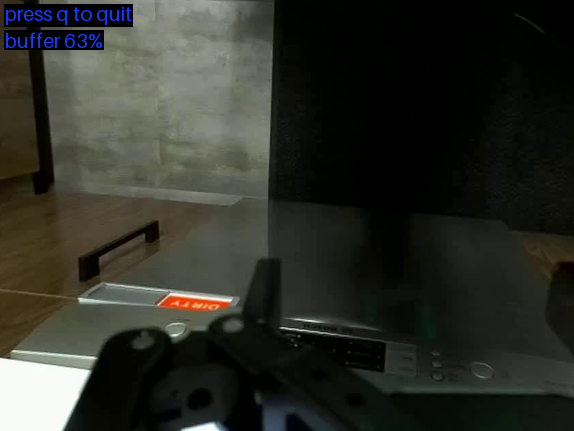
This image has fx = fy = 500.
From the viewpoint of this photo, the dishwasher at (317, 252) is 784 millimeters away.
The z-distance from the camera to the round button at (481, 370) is 442 millimeters.
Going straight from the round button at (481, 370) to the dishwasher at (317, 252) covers 375 millimeters.
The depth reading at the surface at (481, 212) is 1108 millimeters.
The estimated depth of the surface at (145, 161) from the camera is 1239 millimeters.
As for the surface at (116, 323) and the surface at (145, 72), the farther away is the surface at (145, 72).
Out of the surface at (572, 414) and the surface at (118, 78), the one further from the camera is the surface at (118, 78).
